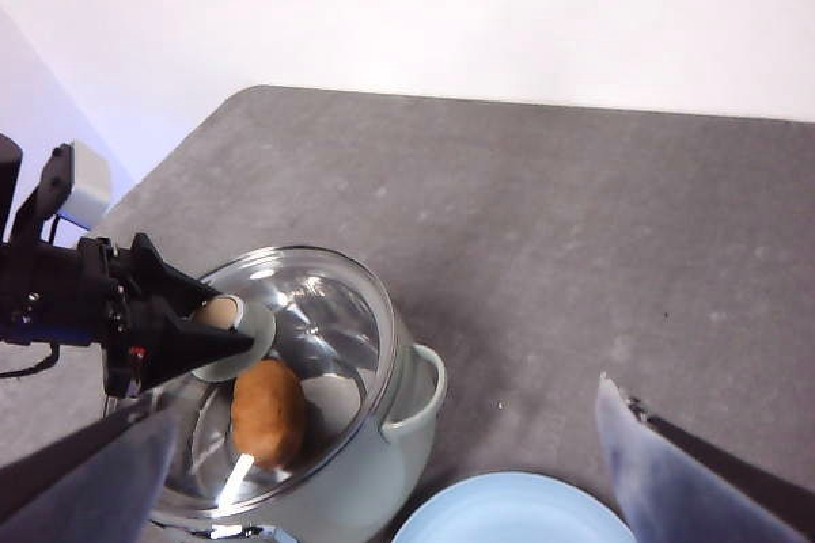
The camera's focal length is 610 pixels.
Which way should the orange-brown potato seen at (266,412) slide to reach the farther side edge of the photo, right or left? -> right
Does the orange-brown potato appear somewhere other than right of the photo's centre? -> yes
